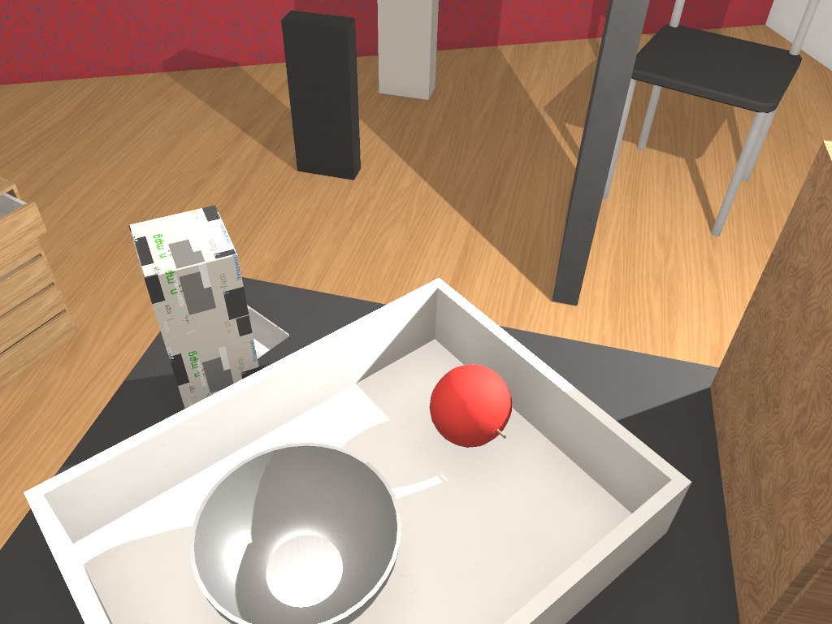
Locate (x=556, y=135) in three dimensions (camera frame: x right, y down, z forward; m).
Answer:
(0.539, -0.675, 2.757)

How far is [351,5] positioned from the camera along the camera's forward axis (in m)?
3.065

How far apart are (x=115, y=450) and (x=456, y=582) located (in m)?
0.284

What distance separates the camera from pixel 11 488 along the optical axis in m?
1.590

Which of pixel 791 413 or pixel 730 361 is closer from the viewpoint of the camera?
pixel 791 413

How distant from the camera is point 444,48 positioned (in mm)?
3290

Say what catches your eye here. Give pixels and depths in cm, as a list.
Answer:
- box (197, 300): 56.3 cm

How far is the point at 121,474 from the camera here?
0.571m

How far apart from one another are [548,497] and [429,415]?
5.26 inches

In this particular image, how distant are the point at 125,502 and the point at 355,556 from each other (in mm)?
196

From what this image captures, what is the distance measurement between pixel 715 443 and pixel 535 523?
0.199 meters

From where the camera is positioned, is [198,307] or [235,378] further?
[235,378]

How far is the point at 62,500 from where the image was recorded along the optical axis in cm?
54.6

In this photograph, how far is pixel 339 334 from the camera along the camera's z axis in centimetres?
65.8

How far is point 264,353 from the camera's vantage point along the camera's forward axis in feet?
2.428

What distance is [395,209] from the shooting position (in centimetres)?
238.5

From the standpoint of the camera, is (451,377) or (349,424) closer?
(451,377)

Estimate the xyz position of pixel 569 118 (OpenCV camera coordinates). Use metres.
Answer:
(0.609, -0.767, 2.856)
